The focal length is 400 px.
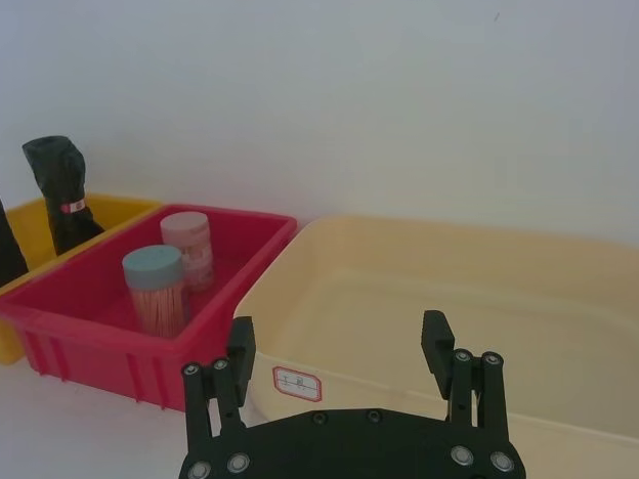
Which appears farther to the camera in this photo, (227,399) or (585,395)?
(585,395)

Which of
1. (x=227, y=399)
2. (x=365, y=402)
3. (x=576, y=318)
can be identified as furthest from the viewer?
(x=576, y=318)

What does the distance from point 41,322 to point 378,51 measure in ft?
1.207

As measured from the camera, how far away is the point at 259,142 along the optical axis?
45.8 cm

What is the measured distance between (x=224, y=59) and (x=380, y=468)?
1.411 ft

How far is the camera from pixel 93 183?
549mm

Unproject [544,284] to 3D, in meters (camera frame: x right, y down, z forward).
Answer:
(0.235, 0.047, 0.417)

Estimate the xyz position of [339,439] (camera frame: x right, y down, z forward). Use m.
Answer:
(0.005, 0.053, 0.106)

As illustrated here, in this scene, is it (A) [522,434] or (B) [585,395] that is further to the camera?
(B) [585,395]

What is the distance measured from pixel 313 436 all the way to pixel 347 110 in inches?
14.24

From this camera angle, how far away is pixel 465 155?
0.403 m

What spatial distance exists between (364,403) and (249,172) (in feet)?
1.060

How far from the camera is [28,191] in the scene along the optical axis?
23.19 inches

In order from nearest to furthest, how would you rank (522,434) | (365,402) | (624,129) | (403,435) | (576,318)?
(403,435)
(522,434)
(365,402)
(624,129)
(576,318)

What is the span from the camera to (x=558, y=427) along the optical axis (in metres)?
0.189

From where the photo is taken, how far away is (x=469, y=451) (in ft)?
0.332

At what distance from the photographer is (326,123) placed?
42.7cm

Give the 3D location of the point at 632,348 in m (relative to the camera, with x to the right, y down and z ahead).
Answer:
(0.287, 0.100, 0.364)

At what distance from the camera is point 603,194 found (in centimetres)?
38.4

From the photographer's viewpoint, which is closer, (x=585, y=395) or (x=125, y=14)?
(x=585, y=395)

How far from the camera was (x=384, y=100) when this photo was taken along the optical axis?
402 millimetres

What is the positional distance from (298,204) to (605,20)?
33.1cm

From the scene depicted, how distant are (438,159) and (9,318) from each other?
399mm
